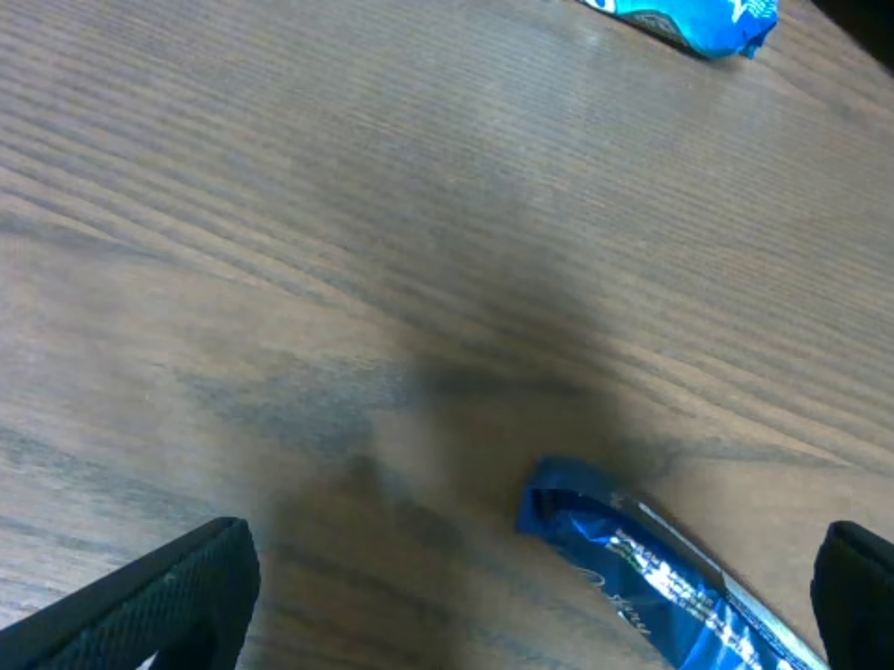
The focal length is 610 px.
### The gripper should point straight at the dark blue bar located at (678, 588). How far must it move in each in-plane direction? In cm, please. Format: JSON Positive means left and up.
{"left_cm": -4.3, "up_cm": -6.8}

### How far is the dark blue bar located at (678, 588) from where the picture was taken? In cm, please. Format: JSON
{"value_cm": 17.3}

